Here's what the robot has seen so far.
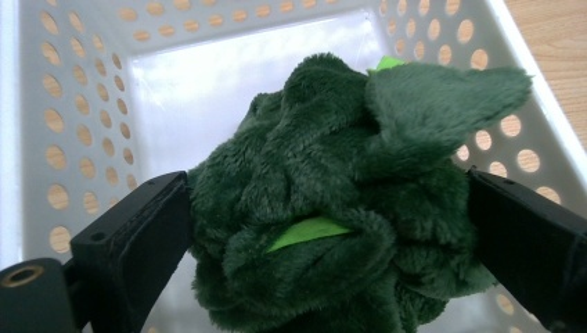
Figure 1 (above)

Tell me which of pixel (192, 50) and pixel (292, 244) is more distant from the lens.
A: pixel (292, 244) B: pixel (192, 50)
B
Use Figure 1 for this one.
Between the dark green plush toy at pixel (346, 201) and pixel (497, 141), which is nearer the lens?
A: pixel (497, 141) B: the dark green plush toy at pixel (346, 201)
B
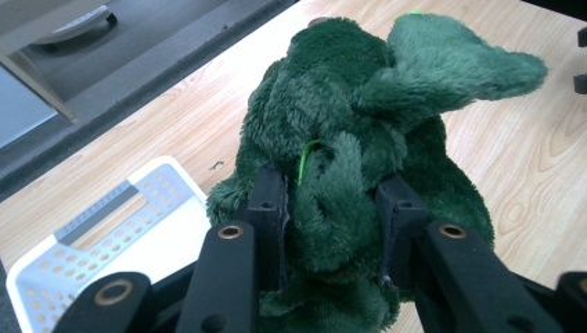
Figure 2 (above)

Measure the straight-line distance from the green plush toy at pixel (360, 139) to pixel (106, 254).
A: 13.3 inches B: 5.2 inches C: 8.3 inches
A
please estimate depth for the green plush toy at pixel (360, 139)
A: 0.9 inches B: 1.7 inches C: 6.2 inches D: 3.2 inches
D
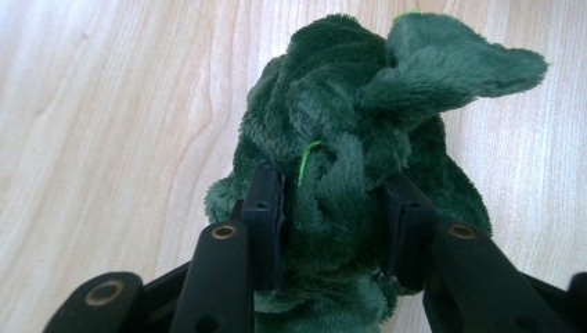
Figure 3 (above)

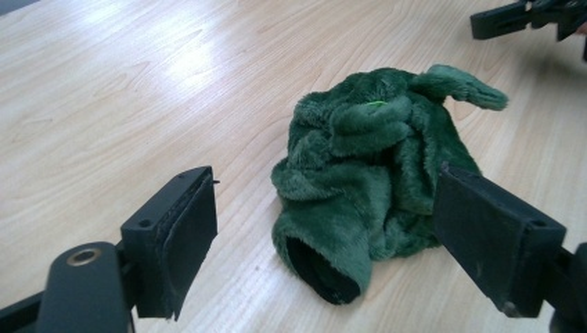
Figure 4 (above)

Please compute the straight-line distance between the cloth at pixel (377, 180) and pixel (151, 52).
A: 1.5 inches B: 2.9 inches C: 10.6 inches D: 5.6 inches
C
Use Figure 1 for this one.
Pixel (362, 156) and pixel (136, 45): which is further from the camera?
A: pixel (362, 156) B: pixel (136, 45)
B
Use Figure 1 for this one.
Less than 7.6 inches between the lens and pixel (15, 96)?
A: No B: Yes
B
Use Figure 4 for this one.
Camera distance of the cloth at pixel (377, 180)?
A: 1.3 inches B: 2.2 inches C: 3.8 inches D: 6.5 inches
D
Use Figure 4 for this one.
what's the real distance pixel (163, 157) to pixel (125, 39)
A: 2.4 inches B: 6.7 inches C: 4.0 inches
B
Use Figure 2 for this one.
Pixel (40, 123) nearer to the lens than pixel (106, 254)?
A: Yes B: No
B
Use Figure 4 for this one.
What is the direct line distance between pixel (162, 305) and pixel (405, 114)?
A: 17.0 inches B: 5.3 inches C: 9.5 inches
B
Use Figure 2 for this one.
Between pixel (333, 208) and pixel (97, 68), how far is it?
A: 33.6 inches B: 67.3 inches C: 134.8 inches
B
